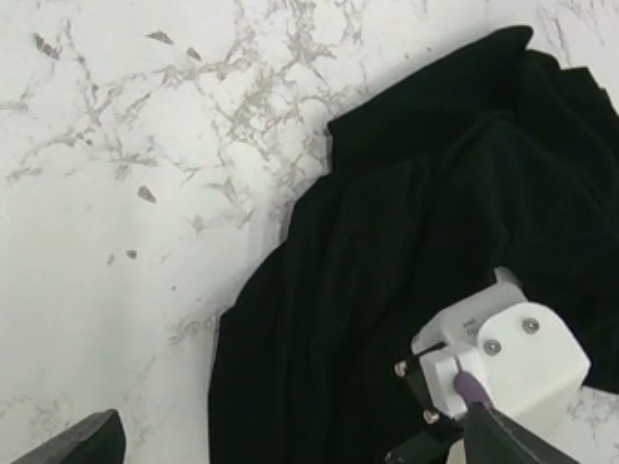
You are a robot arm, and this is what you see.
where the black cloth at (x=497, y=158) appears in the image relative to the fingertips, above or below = Above.
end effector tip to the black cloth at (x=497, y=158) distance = 32 centimetres.
